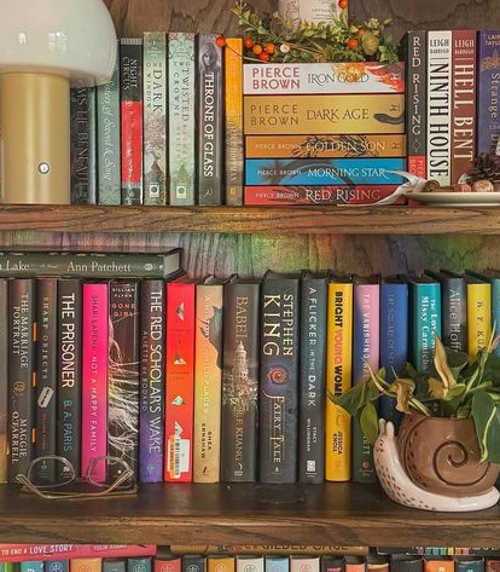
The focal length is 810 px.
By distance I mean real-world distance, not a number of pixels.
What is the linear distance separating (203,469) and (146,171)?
403 millimetres

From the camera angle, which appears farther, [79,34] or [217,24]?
[217,24]

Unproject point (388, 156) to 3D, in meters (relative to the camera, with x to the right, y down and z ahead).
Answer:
(0.18, -0.17, 1.05)

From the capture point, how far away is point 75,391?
109 cm

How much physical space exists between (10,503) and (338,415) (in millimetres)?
423

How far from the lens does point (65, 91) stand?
101 cm

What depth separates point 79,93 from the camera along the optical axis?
1.08 metres

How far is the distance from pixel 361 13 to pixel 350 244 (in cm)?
35

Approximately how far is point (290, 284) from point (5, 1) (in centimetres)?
48

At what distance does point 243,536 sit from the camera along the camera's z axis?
3.18ft

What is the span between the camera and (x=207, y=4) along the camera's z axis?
120 centimetres

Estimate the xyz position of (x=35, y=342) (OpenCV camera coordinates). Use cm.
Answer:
(-28, 7, 108)

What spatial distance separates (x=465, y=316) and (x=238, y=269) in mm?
357

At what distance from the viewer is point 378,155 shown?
106 centimetres

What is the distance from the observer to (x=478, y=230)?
0.93 meters

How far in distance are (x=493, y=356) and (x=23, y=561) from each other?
66cm

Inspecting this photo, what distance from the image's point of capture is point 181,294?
3.50 feet

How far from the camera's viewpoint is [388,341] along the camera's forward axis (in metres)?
1.06

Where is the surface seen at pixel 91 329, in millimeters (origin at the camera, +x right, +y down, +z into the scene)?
(-207, 56, 1075)
